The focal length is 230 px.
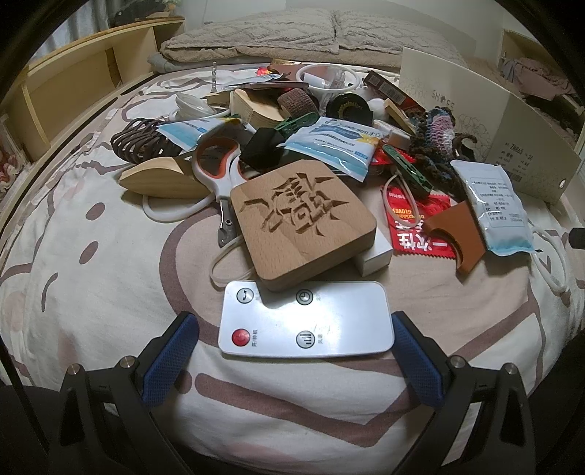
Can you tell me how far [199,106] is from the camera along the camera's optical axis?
0.651 ft

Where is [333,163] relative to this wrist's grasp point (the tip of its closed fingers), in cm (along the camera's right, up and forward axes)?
(2.8, 8.9, 0.5)

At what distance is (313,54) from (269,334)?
2.863 feet

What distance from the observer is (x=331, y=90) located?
20.6cm

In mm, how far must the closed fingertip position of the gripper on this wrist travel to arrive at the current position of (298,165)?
85

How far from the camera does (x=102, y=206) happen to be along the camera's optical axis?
150mm

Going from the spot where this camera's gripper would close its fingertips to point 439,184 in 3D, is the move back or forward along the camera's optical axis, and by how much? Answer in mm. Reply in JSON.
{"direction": "forward", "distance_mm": 29}

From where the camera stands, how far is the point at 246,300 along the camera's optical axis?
0.331 ft

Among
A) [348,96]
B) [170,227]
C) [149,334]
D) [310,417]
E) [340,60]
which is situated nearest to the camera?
[310,417]

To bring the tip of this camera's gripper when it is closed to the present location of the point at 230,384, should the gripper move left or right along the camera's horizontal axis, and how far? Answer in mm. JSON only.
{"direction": "left", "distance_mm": 26}

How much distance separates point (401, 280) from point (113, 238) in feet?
0.646

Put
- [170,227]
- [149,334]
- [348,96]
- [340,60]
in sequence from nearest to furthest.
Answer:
1. [149,334]
2. [170,227]
3. [348,96]
4. [340,60]

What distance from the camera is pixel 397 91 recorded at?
207 millimetres

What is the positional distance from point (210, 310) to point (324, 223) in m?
0.070

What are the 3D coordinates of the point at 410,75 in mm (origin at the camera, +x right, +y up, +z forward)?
(180, 257, 225)

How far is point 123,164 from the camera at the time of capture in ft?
0.596

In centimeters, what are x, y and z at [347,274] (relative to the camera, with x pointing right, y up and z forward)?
(3.0, -1.5, 11.3)

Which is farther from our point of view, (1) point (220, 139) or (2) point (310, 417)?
(1) point (220, 139)

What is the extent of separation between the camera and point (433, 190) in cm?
15.5

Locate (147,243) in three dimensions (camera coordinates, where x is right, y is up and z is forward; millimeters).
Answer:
(-93, 2, 126)

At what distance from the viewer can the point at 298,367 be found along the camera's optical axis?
0.281 ft

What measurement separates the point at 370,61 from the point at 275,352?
96.3cm

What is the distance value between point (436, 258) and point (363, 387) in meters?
0.086

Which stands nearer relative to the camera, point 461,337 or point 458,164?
point 461,337

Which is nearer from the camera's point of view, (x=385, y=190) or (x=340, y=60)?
(x=385, y=190)

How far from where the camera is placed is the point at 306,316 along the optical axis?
3.79 inches

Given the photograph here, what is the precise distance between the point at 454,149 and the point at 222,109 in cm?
25.5
